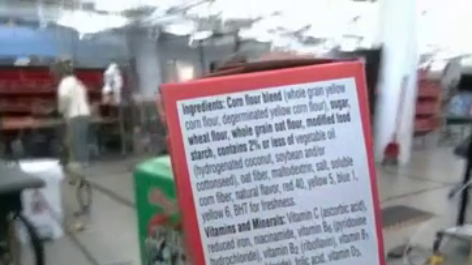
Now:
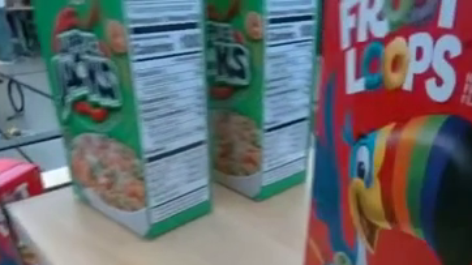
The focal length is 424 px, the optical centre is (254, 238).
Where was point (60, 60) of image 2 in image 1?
[151, 242]
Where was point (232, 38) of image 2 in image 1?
hidden
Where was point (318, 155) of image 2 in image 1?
out of view
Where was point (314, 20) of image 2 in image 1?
hidden
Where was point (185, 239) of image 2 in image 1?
out of view
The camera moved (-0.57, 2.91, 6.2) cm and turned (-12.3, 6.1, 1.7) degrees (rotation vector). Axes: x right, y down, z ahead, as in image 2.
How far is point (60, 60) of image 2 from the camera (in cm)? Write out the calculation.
Match in image 1: (151, 242)
Lens distortion: small
Corrected for the turn = (151, 242) rotated by (12.3, -6.1, -1.7) degrees = (98, 152)
Parallax in y = 152 − 60 = 92 px
Pixels from centre = 152 − 238 = -86 px
Depth = (focal length × move down − pixels from centre × move ahead) ÷ parallax = (424 × 2.91 − (-86) × 6.2) ÷ 92 = (1233.84 − (-533.2)) ÷ 92 = 1767.04 ÷ 92 = 19.2 cm
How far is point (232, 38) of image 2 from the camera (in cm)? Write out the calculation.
Match in image 1: hidden, so can't triangulate
Depth ≈ 20.2 cm
